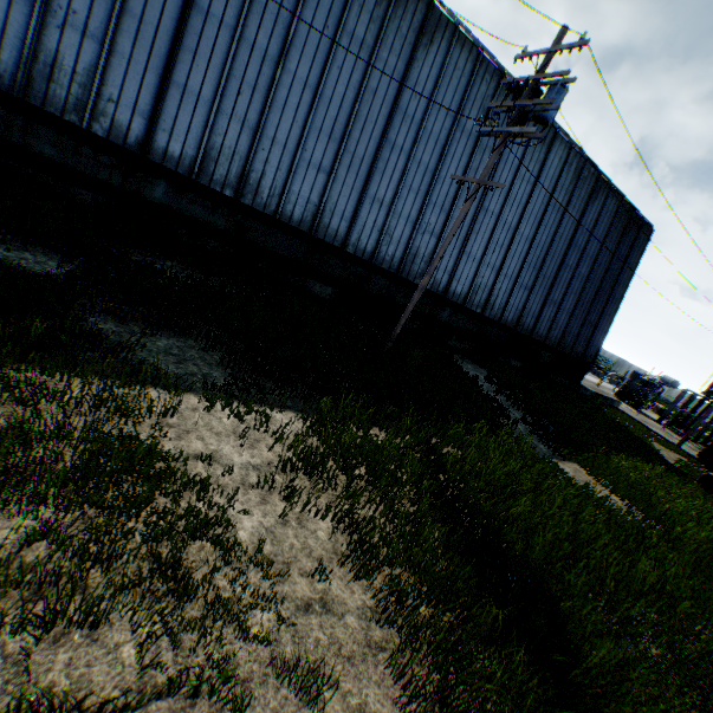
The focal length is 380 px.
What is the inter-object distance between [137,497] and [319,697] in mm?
2377

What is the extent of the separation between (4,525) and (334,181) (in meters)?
13.8

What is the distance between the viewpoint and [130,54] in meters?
10.6

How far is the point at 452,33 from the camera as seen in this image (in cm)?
1467

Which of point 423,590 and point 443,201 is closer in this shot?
point 423,590

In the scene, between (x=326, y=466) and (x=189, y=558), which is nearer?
(x=189, y=558)

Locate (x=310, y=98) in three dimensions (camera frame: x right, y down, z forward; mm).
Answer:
(-1585, -8942, 13014)

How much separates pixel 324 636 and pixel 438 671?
1.19 meters

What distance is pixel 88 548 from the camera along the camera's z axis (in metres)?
3.14

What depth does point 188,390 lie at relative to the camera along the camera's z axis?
19.6 ft

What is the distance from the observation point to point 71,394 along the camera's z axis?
456 cm

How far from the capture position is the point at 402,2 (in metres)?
13.5

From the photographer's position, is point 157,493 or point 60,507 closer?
point 60,507

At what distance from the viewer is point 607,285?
24.0 meters

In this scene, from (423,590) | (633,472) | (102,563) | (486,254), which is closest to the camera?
(102,563)

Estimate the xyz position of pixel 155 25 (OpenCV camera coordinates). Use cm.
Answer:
(-568, -939, 1064)

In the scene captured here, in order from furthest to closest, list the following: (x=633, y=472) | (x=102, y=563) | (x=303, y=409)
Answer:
(x=633, y=472) > (x=303, y=409) > (x=102, y=563)

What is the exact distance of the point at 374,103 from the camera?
14057mm

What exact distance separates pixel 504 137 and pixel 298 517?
10509mm

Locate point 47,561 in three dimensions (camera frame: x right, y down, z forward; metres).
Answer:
(-2.42, 1.60, 3.01)

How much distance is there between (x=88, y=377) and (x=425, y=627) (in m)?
5.05

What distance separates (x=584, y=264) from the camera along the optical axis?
22.4 meters

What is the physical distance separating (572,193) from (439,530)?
70.1ft
